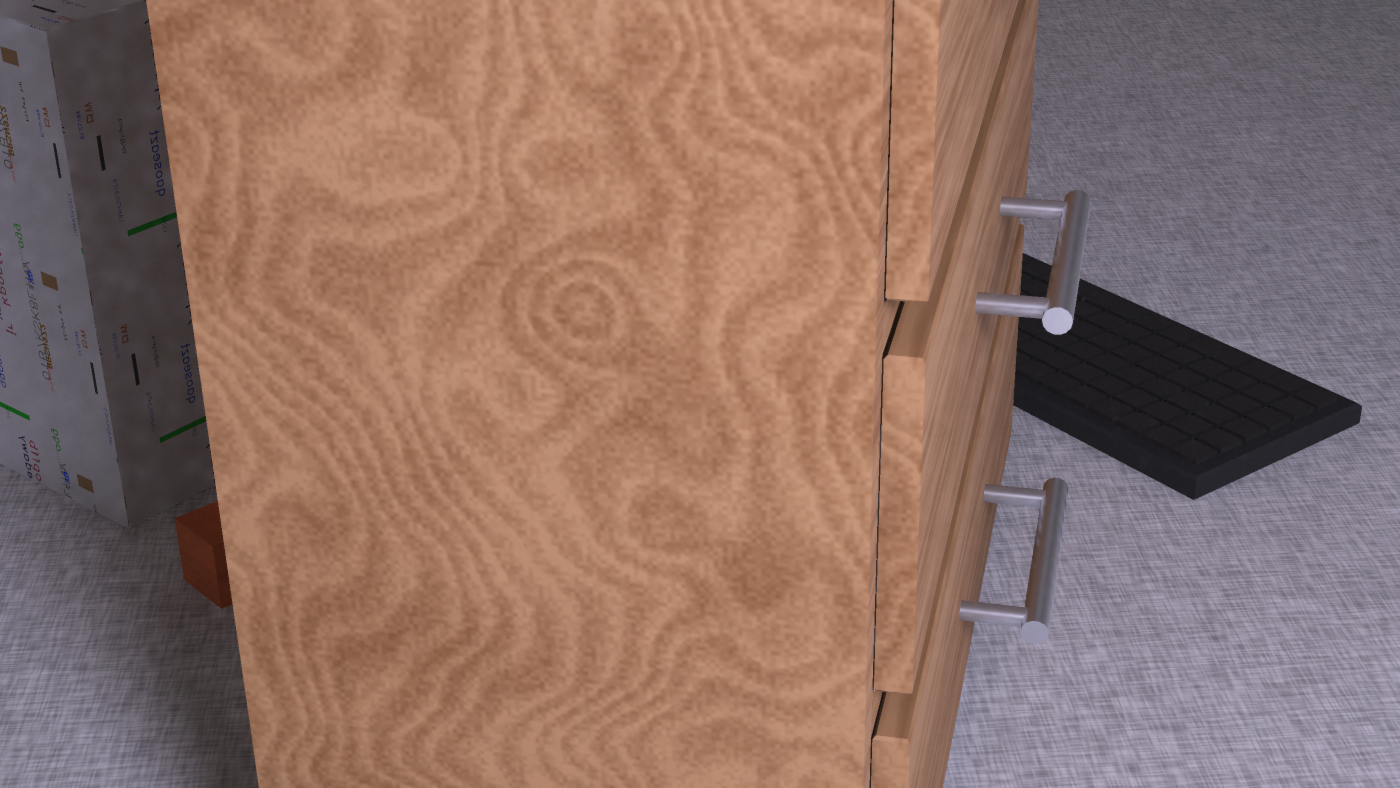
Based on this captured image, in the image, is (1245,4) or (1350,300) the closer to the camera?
(1350,300)

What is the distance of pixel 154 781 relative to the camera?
85.2 centimetres

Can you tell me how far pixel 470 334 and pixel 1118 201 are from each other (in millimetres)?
869

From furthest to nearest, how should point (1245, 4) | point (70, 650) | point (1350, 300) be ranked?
point (1245, 4) > point (1350, 300) > point (70, 650)

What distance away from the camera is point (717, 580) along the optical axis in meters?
0.61

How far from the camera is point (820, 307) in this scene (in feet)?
1.85

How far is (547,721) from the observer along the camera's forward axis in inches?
25.72

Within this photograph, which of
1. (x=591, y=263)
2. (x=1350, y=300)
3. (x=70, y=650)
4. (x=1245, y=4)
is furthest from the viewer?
(x=1245, y=4)

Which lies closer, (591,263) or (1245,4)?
(591,263)

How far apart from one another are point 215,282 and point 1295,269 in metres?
0.85

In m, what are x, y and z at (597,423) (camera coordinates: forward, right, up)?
(0.598, -0.030, -0.009)

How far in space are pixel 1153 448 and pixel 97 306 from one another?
0.53 metres

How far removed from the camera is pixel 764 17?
531 millimetres

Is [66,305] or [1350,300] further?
[1350,300]

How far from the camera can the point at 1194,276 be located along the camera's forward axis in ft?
4.19

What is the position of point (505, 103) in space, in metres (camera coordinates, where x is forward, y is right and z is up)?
(0.558, -0.052, 0.078)

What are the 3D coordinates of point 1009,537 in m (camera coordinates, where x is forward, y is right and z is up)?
(1.010, 0.151, -0.070)

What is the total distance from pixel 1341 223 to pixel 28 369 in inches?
32.32

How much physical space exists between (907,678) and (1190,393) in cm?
51.0

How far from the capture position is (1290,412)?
1083 millimetres

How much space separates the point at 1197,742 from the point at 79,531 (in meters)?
0.55

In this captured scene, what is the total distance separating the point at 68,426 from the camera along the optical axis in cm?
102.7

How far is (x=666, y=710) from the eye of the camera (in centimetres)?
64.1
